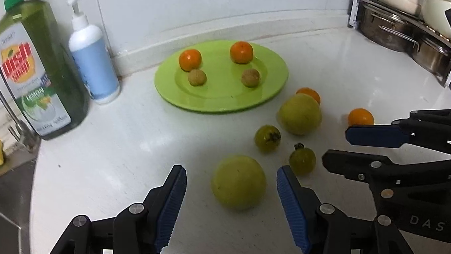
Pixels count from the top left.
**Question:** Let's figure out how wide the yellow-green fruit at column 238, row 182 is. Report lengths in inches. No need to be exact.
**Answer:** about 2 inches

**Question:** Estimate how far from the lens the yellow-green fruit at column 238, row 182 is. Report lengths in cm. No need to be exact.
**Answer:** about 16 centimeters

